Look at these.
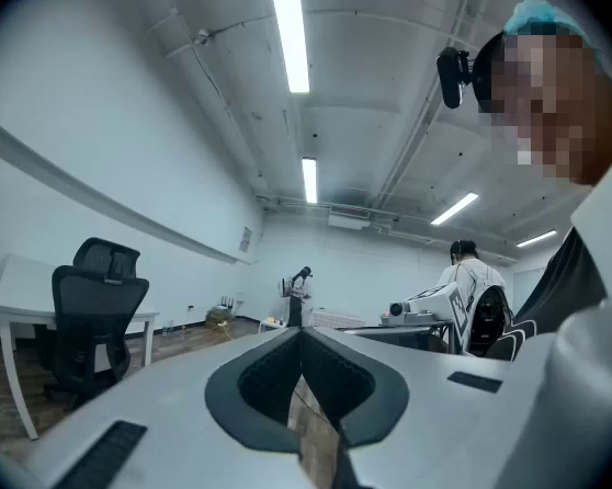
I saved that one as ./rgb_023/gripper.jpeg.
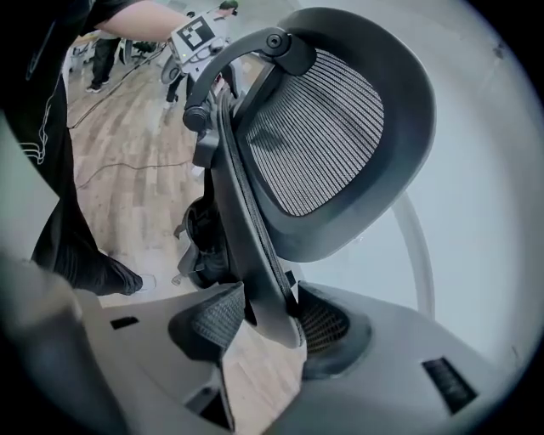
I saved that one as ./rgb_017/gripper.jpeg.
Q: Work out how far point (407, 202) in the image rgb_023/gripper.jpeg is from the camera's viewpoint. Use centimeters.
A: approximately 313 cm
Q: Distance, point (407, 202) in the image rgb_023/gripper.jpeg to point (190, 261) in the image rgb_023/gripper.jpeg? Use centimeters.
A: approximately 405 cm
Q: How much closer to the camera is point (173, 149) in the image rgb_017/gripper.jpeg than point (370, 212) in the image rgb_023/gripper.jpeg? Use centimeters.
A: 218 cm
